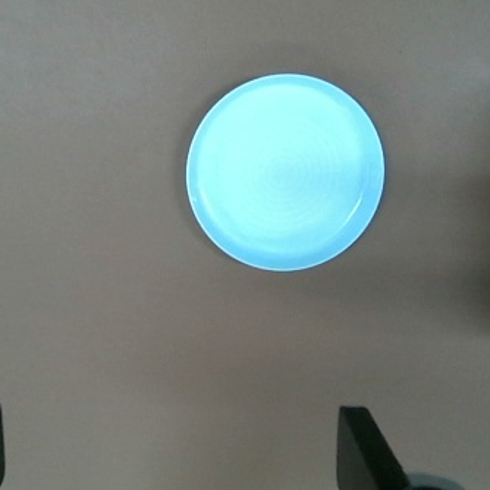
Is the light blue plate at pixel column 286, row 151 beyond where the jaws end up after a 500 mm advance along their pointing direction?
no

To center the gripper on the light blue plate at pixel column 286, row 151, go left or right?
right

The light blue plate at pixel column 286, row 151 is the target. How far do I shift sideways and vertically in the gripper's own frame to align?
87 mm right / 97 mm up

